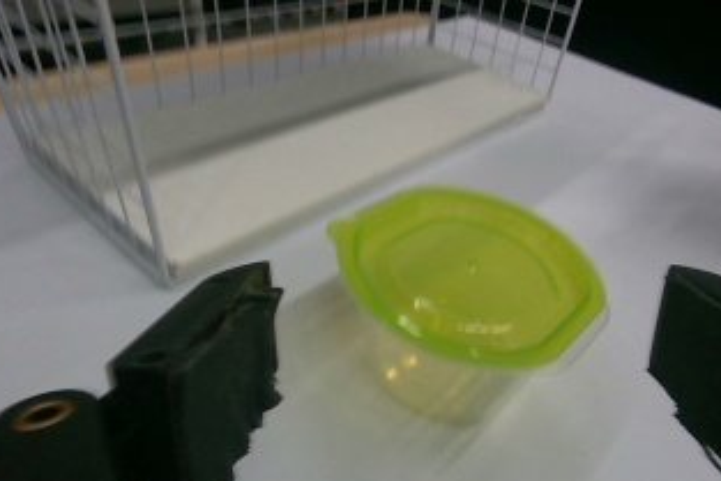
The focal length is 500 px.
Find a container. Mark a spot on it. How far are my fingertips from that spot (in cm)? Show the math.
Where the fingertips would meet: at (462, 309), depth ≈ 11.4 cm
Container: at (475, 284), depth ≈ 19.9 cm
Forward = object depth - fingertip depth = 19.9 - 11.4 = 8.5 cm
Right of the fingertips ≈ 1.3 cm
Down from the fingertips ≈ -0.4 cm
Straight-line distance = sqrt(forward^2 + right^2 + down^2) = sqrt(8.5^2 + 1.3^2 + (-0.4)^2) = 8.6 cm
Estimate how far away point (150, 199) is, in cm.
21.4
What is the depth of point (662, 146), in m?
0.48
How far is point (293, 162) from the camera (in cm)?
33.0
